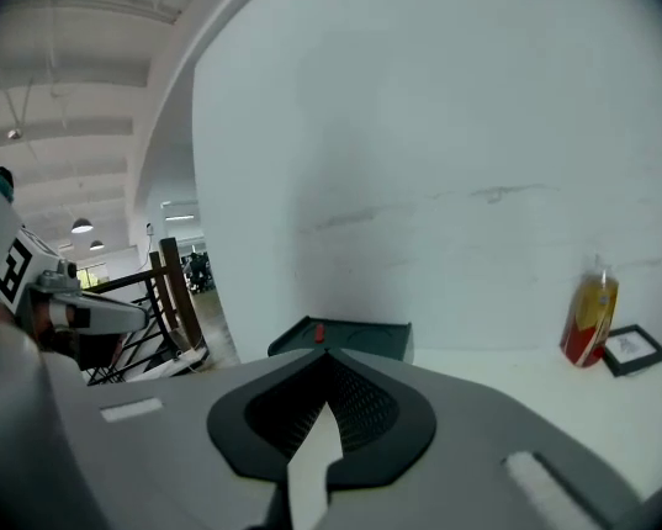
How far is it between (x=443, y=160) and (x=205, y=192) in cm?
82.2

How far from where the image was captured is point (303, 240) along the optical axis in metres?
0.44

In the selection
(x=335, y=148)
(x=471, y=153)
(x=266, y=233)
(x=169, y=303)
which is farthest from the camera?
(x=169, y=303)

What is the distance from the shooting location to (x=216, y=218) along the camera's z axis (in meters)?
0.64

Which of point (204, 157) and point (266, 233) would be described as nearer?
point (266, 233)

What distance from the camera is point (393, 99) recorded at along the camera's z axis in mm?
257

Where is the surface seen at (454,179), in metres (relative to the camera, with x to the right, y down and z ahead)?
(0.199, -0.138, 0.252)

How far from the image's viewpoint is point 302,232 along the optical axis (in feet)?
1.44

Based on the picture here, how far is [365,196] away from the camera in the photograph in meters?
0.34

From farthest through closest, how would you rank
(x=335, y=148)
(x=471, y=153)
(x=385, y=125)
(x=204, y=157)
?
(x=204, y=157) > (x=335, y=148) > (x=385, y=125) > (x=471, y=153)

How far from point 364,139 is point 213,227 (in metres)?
0.65

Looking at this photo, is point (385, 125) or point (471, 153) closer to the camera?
point (471, 153)

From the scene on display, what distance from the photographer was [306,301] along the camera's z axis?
1.603 ft

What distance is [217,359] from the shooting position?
1.75 m

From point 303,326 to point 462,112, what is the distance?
513 mm

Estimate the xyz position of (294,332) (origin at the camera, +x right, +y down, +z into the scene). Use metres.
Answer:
(-0.079, 0.145, 0.383)

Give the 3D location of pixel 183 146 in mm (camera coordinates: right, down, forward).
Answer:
(-2633, -2107, 2439)

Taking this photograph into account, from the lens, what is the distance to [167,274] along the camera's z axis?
140.0 centimetres

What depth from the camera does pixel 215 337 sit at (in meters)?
2.20

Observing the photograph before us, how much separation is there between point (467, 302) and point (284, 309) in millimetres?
472

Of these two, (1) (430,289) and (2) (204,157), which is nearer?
(1) (430,289)

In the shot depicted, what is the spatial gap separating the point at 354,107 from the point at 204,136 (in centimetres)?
68.2

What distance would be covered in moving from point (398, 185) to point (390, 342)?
273 millimetres
